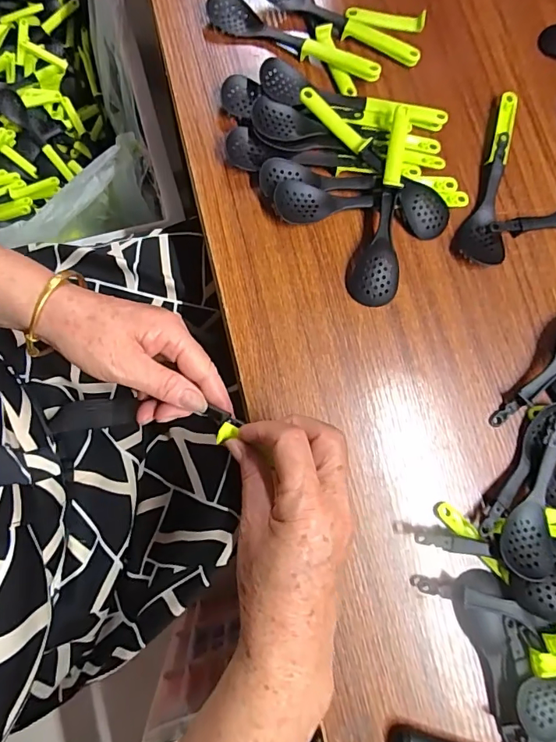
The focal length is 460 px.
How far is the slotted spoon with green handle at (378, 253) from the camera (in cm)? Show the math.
Opposite edges: (396, 109), (383, 306)
Real span ~ 17.4 cm
Span in the image = sqrt((396 - 383)**2 + (306 - 109)**2) = 197 px
Depth = focal length * real span / span in the image = 460 * 17.4 / 197 = 40.6 cm
